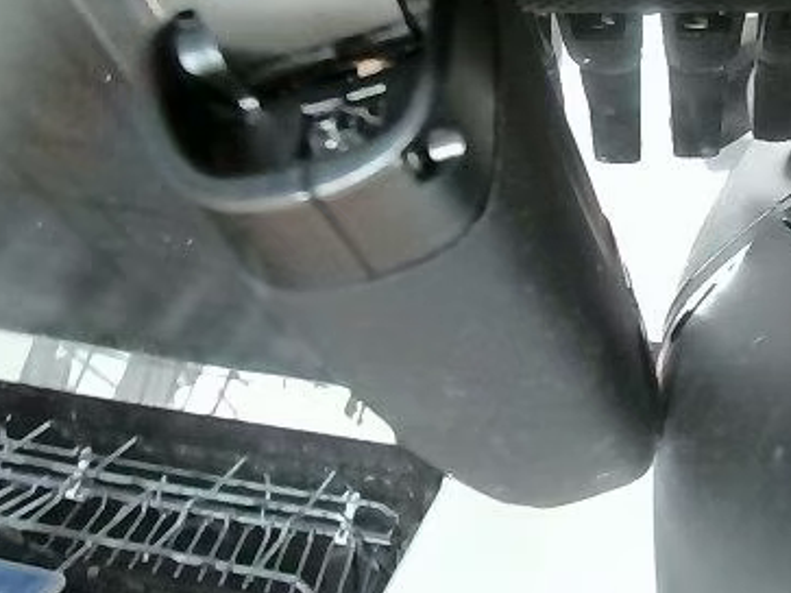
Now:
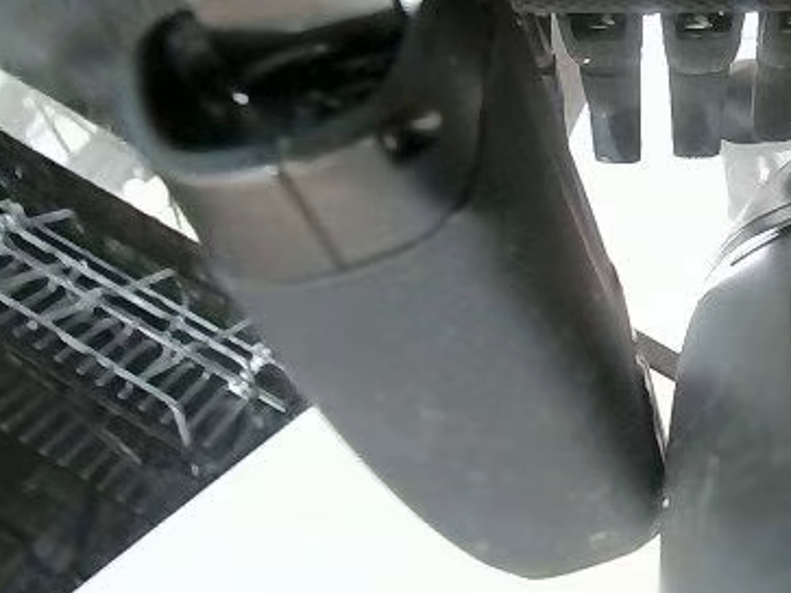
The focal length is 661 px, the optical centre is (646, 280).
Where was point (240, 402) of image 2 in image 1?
[349, 549]
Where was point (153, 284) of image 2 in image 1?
[234, 474]
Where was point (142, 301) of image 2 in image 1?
[231, 496]
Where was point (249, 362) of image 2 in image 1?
[344, 513]
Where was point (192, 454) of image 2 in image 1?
out of view
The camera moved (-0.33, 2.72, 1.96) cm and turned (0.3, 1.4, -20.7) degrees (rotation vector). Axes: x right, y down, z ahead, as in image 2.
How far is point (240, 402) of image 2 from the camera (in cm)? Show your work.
Same point in image 1: (349, 549)
Lens distortion: small
With the camera's turn undone = (349, 549) rotated by (-0.3, -1.4, 20.7) degrees = (251, 429)
Shift in y = 429 - 402 = 27 px
Pixels from centre = 429 - 280 = 149 px
Depth = (focal length * move down - pixels from centre * move ahead) / shift = (661 * 2.72 - 149 * 1.96) / 27 = (1797.92 - 292.04) / 27 = 1505.88 / 27 = 55.8 cm
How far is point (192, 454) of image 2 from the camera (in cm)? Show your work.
Same point in image 1: out of view, so can't triangulate
Depth: about 55.3 cm
